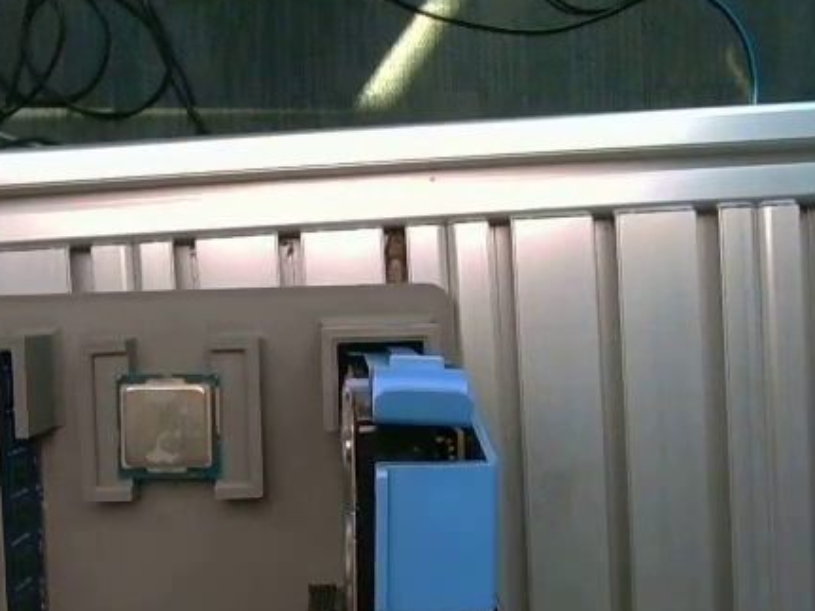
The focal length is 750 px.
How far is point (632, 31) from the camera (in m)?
1.11
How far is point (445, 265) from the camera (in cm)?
28.3
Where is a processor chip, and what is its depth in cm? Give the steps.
Position in the image: (169, 424)
Edges: (167, 374), (170, 474)
Apparent size = √((170 - 167)² + (474 - 374)²) = 100 px
True size ≈ 3.6 cm
Distance = focal length × true size / apparent size = 750 × 3.6 / 100 = 27.0 cm
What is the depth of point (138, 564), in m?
0.28
